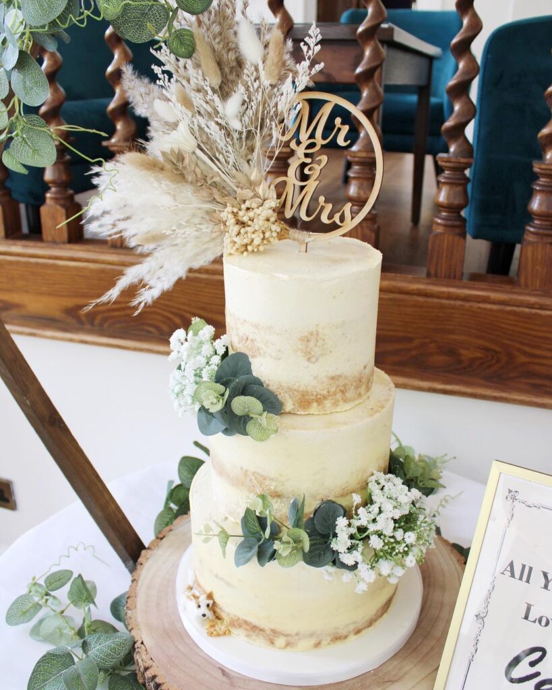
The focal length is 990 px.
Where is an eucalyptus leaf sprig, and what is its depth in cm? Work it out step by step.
Location: (339, 534)
Edges: (204, 540), (436, 527)
Apparent size = √((436 - 204)² + (540 - 527)²) = 232 px
True size ≈ 23.2 cm
Depth = focal length × true size / apparent size = 990 × 23.2 / 232 = 99.0 cm
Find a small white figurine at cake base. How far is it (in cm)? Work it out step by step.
Location: (206, 611)
Edges: (188, 584), (223, 635)
Apparent size = √((223 - 188)² + (635 - 584)²) = 62 px
True size ≈ 6.6 cm
Depth = focal length × true size / apparent size = 990 × 6.6 / 62 = 105.4 cm
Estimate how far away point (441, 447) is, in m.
1.546
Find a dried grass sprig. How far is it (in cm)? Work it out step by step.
Location: (207, 59)
Edges: (196, 27), (217, 87)
Apparent size = √((217 - 196)² + (87 - 27)²) = 64 px
True size ≈ 6.0 cm
Depth = focal length × true size / apparent size = 990 × 6.0 / 64 = 92.8 cm
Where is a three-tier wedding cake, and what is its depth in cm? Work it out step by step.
Location: (309, 441)
Edges: (279, 645), (317, 242)
Apparent size = √((317 - 279)² + (645 - 242)²) = 405 px
True size ≈ 40.5 cm
Depth = focal length × true size / apparent size = 990 × 40.5 / 405 = 99.0 cm
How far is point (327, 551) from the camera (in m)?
0.986
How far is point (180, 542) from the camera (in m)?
1.232
